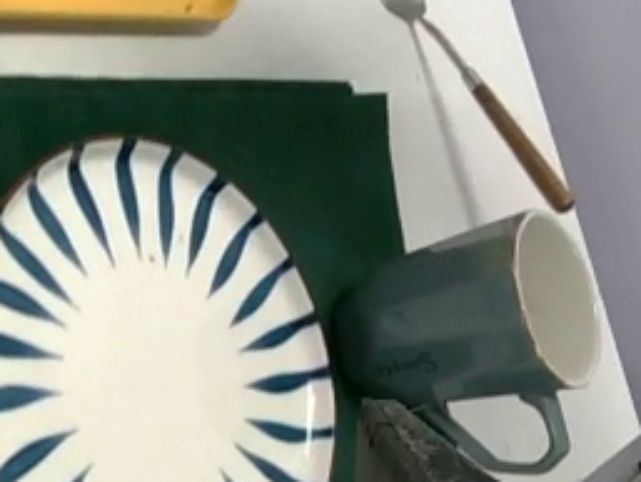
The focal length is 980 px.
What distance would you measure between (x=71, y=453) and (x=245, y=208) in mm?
152

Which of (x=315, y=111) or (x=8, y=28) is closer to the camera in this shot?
(x=8, y=28)

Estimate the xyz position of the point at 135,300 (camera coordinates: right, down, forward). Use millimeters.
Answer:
(-77, 25, 400)

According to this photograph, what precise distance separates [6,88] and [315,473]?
219mm

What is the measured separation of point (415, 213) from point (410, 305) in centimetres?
16.0

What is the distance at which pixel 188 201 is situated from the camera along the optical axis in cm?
43.7

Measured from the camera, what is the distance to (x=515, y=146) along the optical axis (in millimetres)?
703

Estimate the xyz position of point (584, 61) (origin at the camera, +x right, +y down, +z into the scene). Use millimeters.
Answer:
(219, -150, 868)

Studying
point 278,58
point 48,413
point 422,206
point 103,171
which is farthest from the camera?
point 422,206

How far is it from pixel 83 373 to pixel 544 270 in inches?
8.76

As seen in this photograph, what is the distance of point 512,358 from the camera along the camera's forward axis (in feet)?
1.46

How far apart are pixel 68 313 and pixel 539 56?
61.7cm

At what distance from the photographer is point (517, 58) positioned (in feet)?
2.68

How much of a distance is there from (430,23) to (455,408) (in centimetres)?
27.2

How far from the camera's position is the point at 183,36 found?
0.49 metres

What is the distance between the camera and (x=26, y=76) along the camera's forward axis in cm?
40.4

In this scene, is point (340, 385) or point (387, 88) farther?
point (387, 88)

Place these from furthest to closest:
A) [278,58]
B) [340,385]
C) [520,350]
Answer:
[278,58], [340,385], [520,350]

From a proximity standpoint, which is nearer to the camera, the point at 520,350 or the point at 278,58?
the point at 520,350

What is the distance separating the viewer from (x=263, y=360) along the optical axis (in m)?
0.45

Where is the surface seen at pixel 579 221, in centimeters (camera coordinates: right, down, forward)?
(22.2, -1.6, 88.6)

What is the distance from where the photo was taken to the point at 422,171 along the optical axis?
64.7 centimetres

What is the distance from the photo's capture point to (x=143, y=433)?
1.266ft
